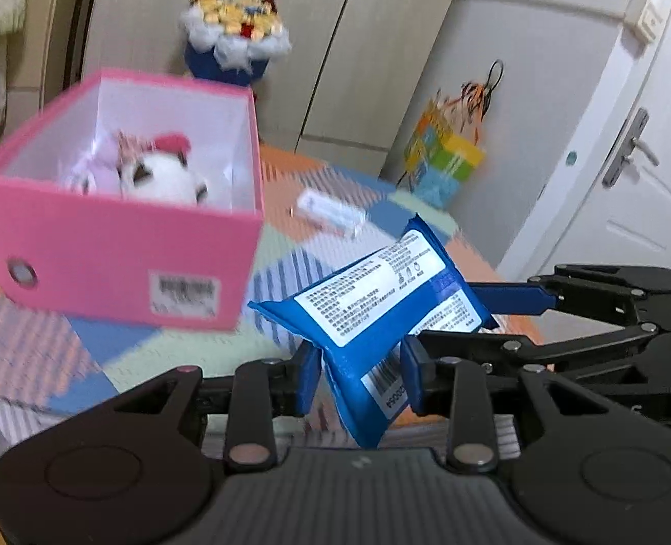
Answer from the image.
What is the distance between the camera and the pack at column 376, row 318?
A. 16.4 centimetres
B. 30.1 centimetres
A
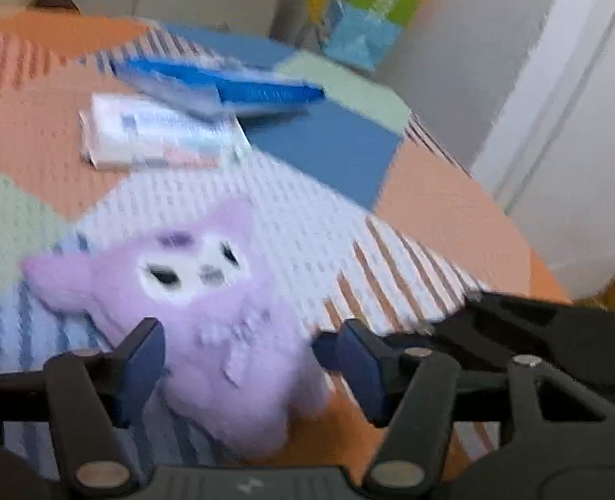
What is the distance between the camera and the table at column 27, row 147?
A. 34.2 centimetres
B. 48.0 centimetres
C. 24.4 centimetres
C
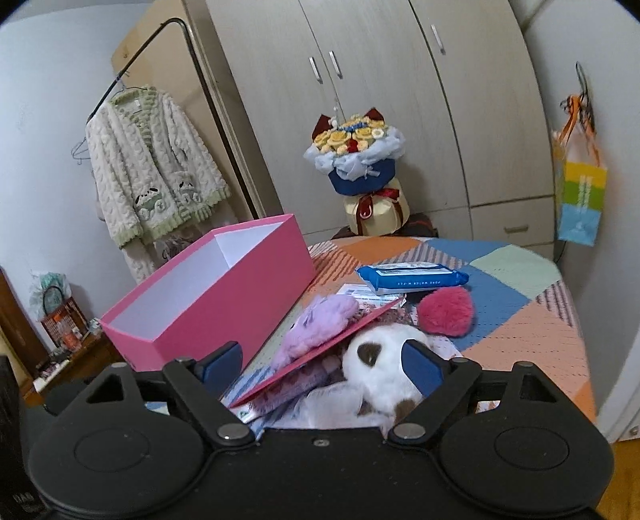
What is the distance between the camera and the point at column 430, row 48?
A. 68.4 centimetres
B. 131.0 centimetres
A
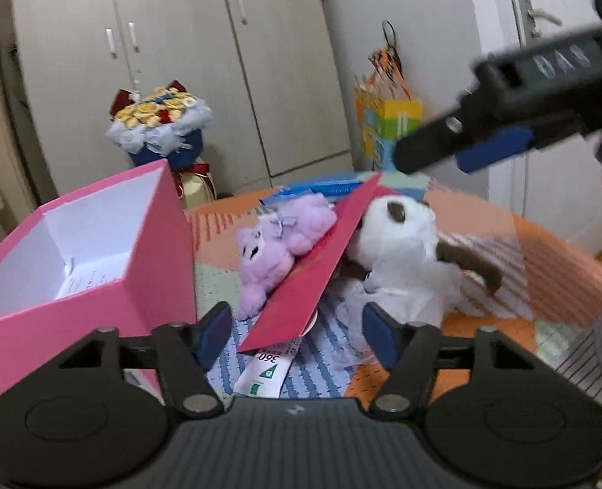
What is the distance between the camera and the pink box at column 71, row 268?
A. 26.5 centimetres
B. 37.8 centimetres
B
